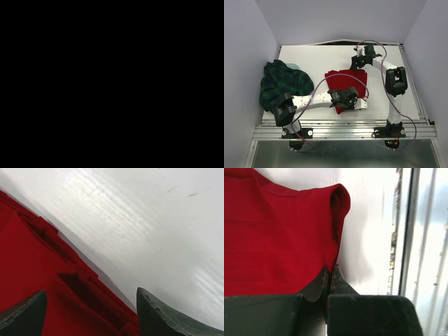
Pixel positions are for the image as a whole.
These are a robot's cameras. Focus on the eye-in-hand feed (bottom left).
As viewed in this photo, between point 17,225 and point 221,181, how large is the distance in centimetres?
18.9

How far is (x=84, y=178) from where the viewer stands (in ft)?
0.708

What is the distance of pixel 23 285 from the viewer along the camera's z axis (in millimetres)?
200

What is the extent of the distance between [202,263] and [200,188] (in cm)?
6.5

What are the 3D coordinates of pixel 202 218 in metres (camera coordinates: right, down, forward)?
(0.078, -0.028, 0.190)

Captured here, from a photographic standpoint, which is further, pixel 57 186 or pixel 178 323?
pixel 57 186

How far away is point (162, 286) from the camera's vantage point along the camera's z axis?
19.6 centimetres

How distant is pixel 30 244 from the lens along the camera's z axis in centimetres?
20.0

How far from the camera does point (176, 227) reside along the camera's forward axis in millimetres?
195

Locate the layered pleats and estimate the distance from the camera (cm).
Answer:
(6,265), 20.7 cm

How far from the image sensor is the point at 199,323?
0.284ft

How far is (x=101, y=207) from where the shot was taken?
8.31 inches

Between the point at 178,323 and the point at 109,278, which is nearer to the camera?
the point at 178,323

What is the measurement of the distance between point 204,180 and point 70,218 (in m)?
0.127

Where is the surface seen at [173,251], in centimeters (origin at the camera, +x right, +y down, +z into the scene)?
(5.5, 0.0, 19.5)

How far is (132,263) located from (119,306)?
42mm

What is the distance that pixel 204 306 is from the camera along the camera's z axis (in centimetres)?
18.8
